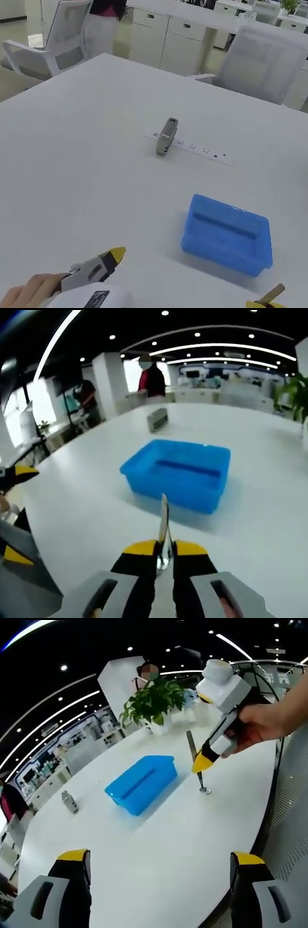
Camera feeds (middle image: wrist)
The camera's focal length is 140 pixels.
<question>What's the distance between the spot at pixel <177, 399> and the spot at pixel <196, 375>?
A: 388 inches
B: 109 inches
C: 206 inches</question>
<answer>B: 109 inches</answer>
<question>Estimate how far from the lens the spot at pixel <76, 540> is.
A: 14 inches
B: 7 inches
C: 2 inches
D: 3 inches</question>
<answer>B: 7 inches</answer>
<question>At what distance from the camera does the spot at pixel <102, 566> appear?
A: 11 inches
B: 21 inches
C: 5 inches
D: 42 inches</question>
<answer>C: 5 inches</answer>
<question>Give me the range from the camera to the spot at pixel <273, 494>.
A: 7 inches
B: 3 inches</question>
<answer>A: 7 inches</answer>
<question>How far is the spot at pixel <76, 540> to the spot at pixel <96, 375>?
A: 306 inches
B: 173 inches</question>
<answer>B: 173 inches</answer>
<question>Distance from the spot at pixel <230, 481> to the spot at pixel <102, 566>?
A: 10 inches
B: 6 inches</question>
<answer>A: 10 inches</answer>
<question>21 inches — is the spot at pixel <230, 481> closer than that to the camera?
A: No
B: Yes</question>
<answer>B: Yes</answer>
